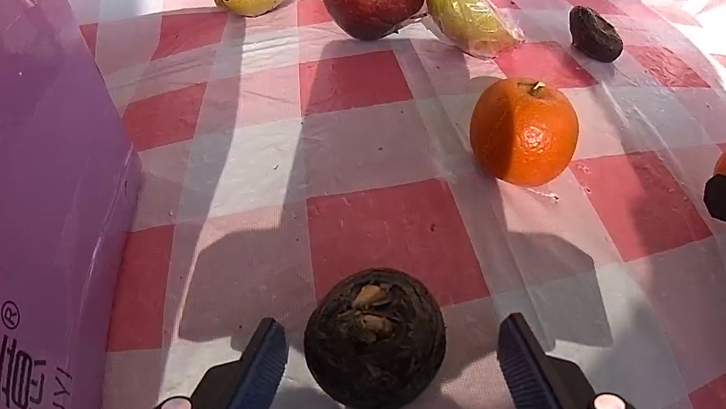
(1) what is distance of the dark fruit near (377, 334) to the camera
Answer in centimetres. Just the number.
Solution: 10.1
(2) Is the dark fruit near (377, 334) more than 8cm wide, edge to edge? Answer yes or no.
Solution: No.
